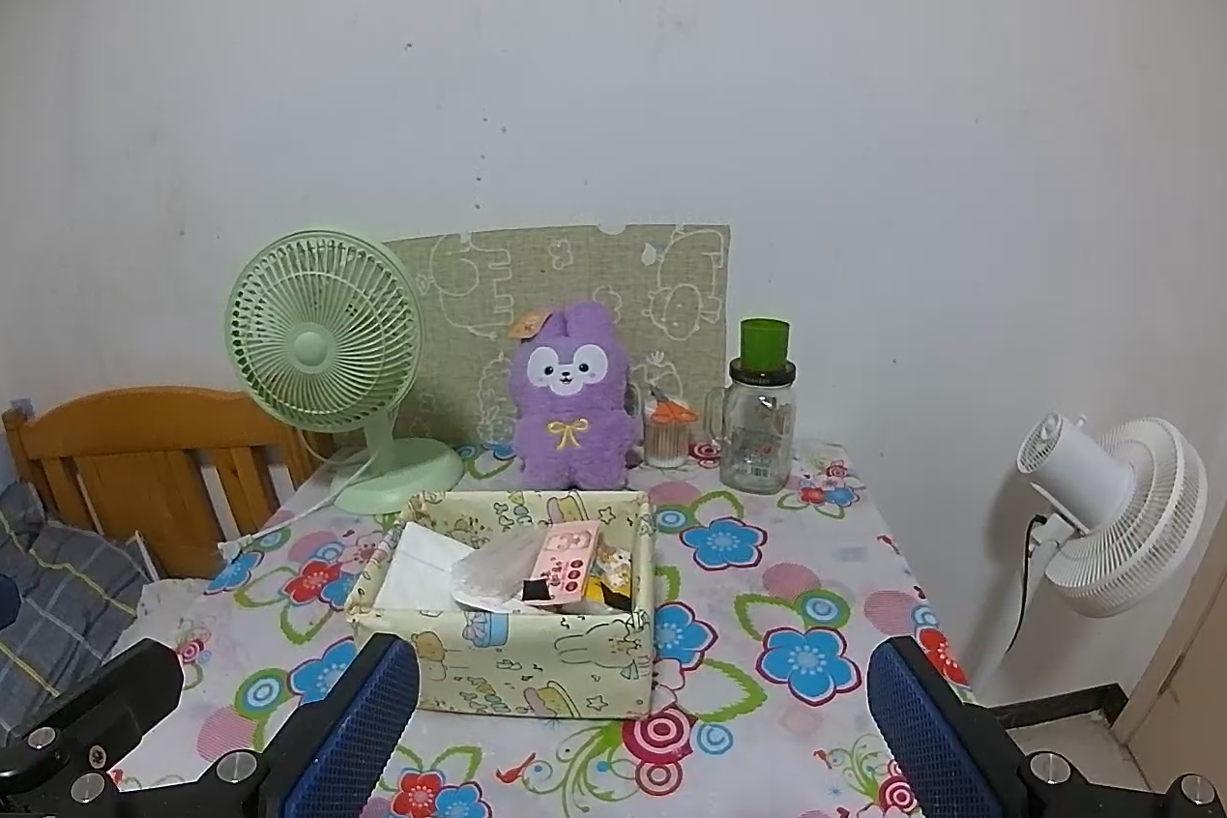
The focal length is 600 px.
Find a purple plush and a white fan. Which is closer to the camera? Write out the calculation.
Purple plush: pixel (573, 367), depth ≈ 66.2 cm
White fan: pixel (1126, 493), depth ≈ 58.1 cm
Compare the depths: 58.1 < 66.2
Closer to the camera: white fan
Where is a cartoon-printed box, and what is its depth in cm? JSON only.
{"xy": [482, 663], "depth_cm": 35.2}
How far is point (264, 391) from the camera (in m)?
0.532
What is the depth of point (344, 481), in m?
0.671
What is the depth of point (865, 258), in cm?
67.5
